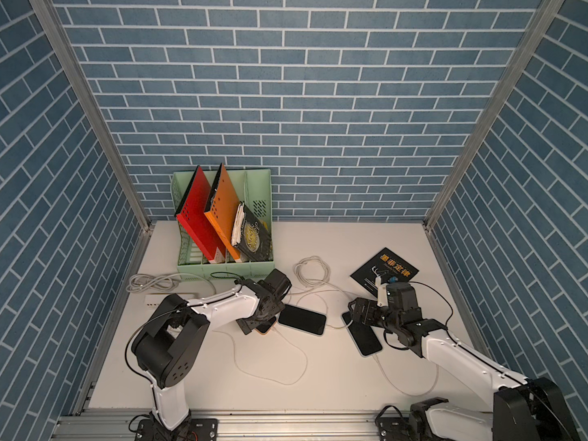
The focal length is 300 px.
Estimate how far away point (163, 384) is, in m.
0.48
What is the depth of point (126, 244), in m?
1.13
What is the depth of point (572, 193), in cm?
67.2
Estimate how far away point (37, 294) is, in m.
0.70
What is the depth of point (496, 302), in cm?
91.0
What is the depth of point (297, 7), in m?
0.71
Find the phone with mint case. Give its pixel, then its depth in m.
(308, 320), 0.951 m
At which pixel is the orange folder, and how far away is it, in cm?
(223, 204), 95.7 cm
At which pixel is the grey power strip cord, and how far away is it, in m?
(138, 282), 1.016 m
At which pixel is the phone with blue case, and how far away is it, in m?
(364, 337), 0.916 m
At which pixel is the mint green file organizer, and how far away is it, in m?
(253, 188), 1.068 m
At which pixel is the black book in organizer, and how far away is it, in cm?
(251, 235), 98.5 cm
